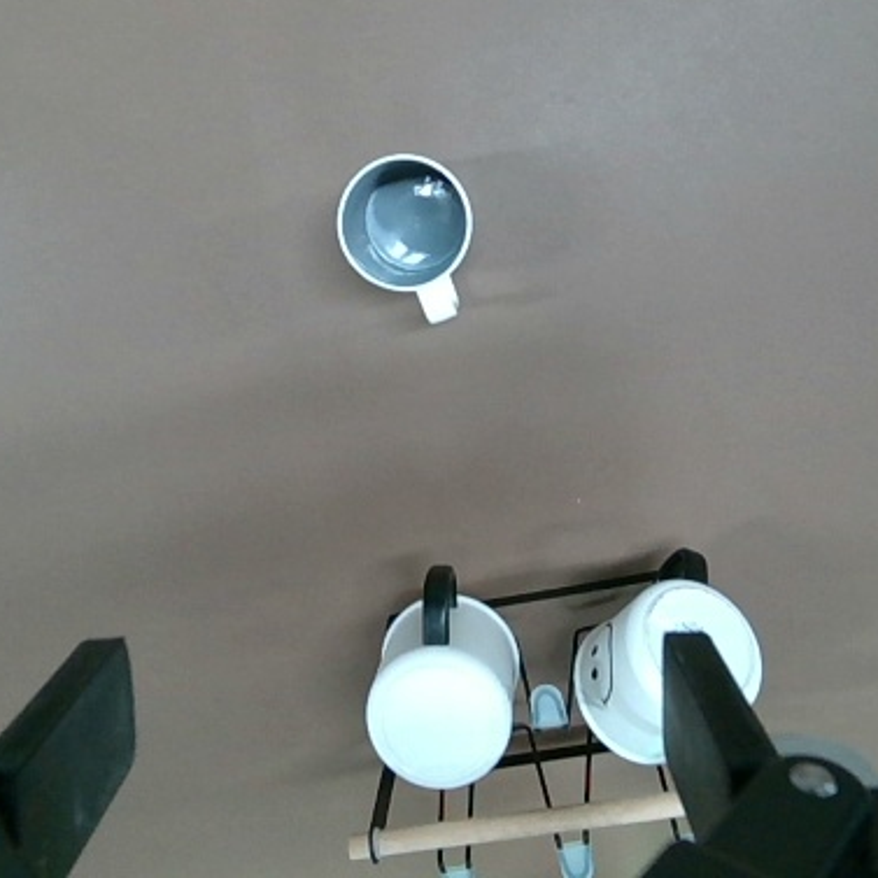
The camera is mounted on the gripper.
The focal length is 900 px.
<question>Report the distance the cup @ (439, 713) lies ahead of the fingertips along the gripper's heading.</question>
<answer>Approx. 34.2 cm</answer>
<question>distance left right from fingers to the cup @ (439, 713)?</question>
<answer>0.3 cm to the right</answer>
